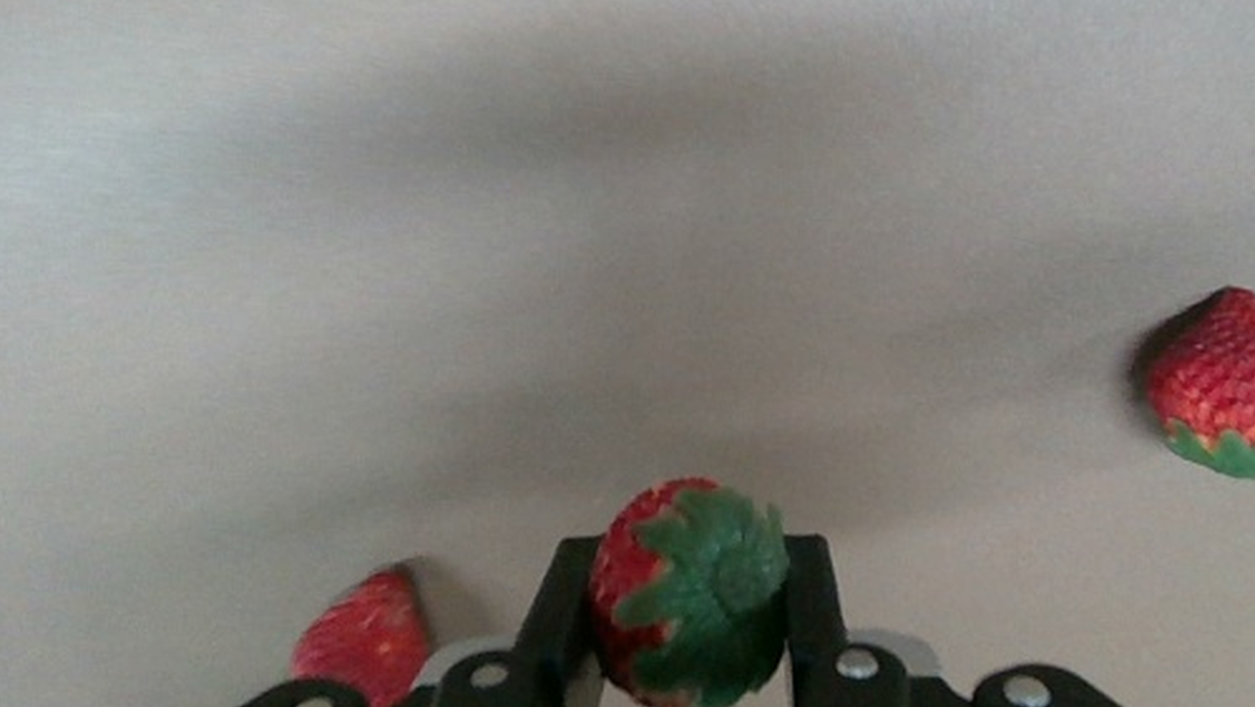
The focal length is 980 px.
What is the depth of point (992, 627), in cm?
24.0
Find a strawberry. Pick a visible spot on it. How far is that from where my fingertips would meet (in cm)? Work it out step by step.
Where the fingertips would meet: at (694, 587), depth: about 16.4 cm
Strawberry: at (690, 592), depth: about 13.4 cm
Ahead = object depth - fingertip depth = 13.4 - 16.4 = -3.0 cm
Right of the fingertips: about 0.1 cm
Down from the fingertips: about -1.0 cm
Total distance = sqrt(ahead^2 + right^2 + down^2) = sqrt((-3.0)^2 + 0.1^2 + (-1.0)^2) = 3.2 cm
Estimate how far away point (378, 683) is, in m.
0.223
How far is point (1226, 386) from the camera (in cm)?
19.6
